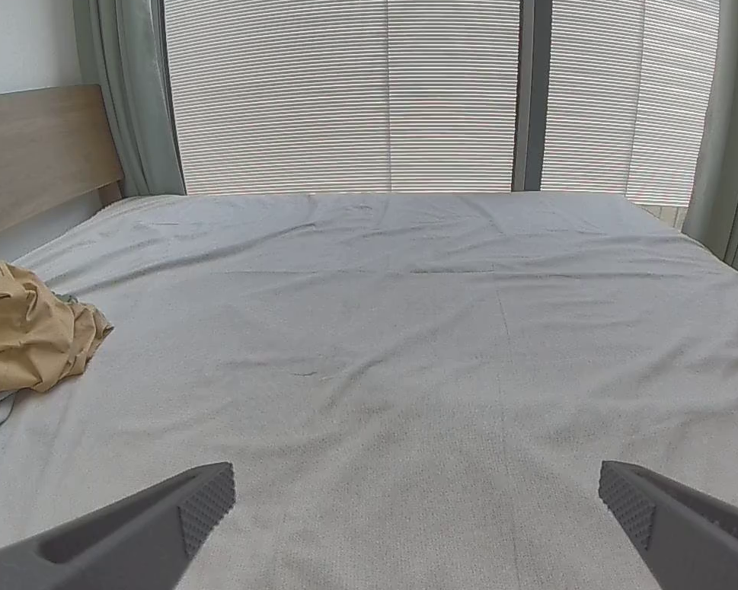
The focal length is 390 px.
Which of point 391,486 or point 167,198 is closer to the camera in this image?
point 391,486

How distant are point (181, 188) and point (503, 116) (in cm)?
129.7

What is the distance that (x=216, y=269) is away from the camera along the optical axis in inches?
32.79

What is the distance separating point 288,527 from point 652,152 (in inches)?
64.62

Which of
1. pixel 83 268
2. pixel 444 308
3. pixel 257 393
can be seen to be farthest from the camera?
pixel 83 268

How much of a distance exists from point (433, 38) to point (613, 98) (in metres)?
0.70

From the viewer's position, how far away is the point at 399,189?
1.50 m

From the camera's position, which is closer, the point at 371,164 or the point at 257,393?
the point at 257,393

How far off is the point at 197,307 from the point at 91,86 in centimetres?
123.8

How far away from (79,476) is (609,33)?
1764 millimetres

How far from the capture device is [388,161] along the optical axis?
145.9 cm

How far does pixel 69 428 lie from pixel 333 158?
1.27m

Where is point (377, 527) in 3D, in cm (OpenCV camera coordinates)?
(0.4, 20.5, 32.4)

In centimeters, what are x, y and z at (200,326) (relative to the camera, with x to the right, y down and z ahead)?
(-28.1, 5.5, 64.0)

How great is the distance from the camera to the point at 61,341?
21.05 inches

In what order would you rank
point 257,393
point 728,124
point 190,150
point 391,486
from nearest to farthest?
1. point 391,486
2. point 257,393
3. point 728,124
4. point 190,150

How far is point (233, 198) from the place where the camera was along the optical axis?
54.46 inches

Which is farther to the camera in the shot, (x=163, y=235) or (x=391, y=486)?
(x=163, y=235)

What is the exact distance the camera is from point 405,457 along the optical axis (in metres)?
0.39

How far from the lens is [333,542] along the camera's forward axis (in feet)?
1.03

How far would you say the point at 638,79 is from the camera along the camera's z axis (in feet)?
3.65

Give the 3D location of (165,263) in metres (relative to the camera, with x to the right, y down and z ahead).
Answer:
(-0.472, -0.067, 0.869)

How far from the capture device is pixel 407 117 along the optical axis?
1384mm
